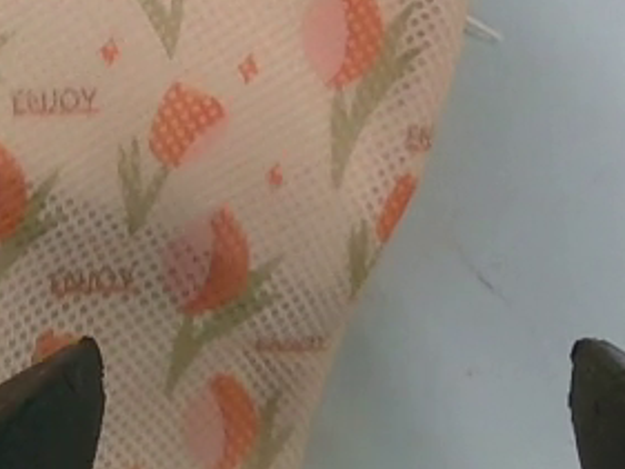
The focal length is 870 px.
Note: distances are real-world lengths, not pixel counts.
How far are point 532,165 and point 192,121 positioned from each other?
10.1cm

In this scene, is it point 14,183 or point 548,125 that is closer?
point 14,183

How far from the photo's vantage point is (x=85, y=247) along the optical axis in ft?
0.758

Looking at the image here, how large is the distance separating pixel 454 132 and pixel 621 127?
0.049m

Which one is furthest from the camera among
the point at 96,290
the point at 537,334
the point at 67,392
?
the point at 537,334

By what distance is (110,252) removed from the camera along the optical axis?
0.230 meters

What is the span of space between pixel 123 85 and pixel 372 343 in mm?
106

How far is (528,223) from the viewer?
259mm

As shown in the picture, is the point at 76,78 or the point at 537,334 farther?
the point at 537,334

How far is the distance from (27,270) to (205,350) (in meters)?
0.052

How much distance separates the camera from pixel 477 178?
0.262 metres

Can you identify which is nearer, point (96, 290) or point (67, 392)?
point (67, 392)

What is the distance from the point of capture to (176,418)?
9.09 inches

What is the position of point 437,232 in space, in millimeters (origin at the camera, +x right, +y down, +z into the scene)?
(38, -1, 264)

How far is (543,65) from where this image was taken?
25.9cm

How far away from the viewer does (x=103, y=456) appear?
0.229 metres

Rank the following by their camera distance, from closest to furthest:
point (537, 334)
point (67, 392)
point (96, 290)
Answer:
point (67, 392) → point (96, 290) → point (537, 334)

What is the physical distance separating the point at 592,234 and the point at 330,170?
83 mm

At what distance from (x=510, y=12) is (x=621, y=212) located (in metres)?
0.068

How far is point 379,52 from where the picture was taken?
234mm

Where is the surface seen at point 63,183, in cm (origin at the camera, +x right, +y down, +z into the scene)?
(-6.7, -1.4, 23.6)

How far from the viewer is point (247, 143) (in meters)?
0.235

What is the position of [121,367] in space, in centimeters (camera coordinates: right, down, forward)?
(-5.0, 3.5, 22.7)
